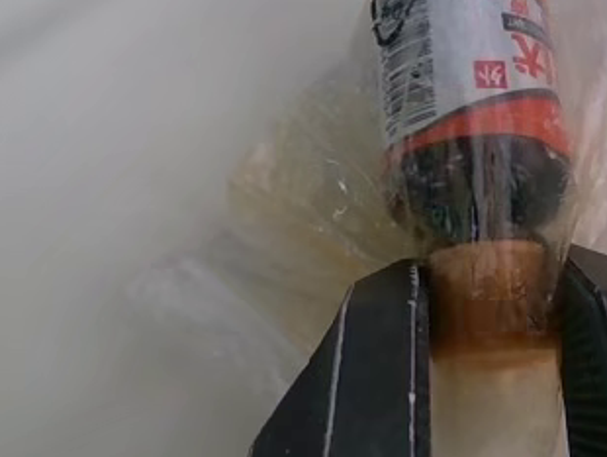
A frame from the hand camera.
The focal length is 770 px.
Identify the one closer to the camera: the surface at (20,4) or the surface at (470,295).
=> The surface at (470,295) is closer.
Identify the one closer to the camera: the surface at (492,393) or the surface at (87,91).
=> The surface at (492,393) is closer.
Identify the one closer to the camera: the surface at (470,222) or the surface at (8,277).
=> The surface at (470,222) is closer.
